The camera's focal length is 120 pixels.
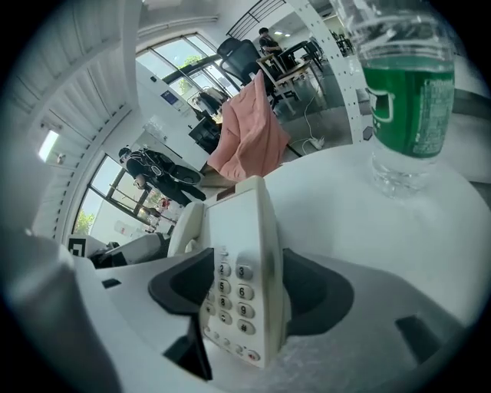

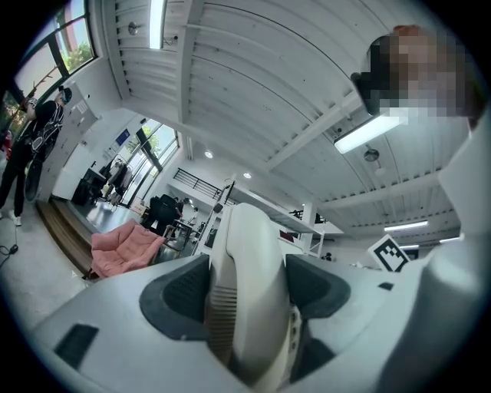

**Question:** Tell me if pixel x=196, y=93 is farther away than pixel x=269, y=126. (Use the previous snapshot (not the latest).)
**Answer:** yep

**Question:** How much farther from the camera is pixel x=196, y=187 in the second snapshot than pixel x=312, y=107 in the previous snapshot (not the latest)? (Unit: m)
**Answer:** 6.25 meters

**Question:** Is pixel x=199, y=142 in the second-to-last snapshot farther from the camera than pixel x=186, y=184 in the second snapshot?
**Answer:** nope

